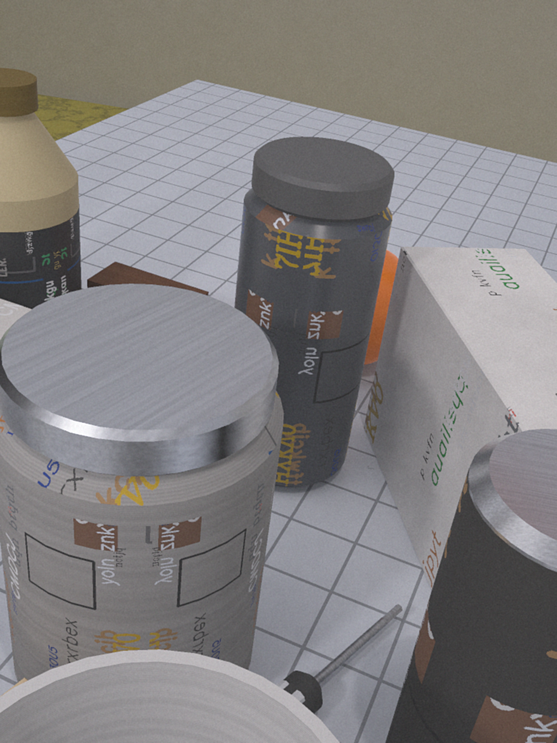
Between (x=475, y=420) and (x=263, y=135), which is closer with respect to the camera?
(x=475, y=420)

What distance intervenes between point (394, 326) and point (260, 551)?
161 millimetres

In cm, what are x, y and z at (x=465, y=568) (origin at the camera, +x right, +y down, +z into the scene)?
(4.6, 4.8, 20.5)

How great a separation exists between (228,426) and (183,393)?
0.051ft

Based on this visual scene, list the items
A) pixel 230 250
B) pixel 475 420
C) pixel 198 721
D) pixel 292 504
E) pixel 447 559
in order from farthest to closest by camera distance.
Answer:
pixel 230 250 → pixel 292 504 → pixel 475 420 → pixel 447 559 → pixel 198 721

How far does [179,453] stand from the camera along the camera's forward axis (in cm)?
20.8

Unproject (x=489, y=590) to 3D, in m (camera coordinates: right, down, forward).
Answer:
(0.050, 0.052, 0.199)

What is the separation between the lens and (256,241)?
327 millimetres

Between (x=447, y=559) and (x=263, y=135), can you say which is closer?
(x=447, y=559)

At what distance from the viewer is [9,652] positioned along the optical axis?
30.1 centimetres

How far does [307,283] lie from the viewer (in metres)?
0.324

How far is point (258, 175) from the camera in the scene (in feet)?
1.049

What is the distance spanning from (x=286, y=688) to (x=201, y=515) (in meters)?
0.097

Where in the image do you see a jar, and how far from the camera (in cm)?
[135,475], 20.9 cm

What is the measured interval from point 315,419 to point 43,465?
6.60 inches

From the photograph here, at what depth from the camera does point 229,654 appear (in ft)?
0.876

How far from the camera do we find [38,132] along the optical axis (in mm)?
382

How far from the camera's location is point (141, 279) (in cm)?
46.1
